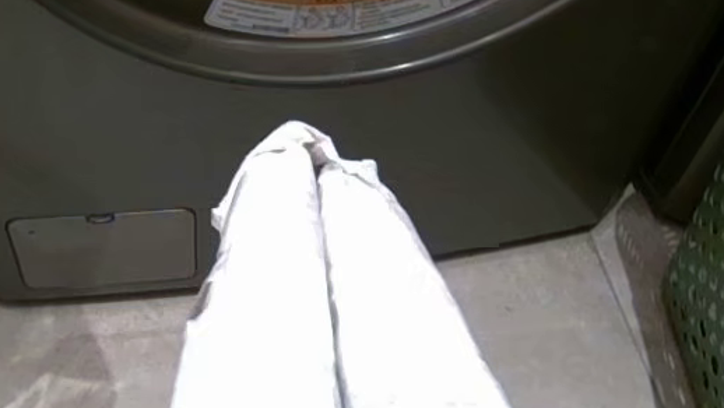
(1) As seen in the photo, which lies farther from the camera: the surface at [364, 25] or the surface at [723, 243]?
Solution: surface at [723, 243]
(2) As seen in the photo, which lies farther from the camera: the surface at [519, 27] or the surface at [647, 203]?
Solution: surface at [647, 203]
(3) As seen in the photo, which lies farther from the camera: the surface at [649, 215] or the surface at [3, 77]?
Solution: surface at [649, 215]
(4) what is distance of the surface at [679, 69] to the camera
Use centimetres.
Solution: 80.9
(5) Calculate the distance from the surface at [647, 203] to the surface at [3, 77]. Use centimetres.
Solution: 70.0
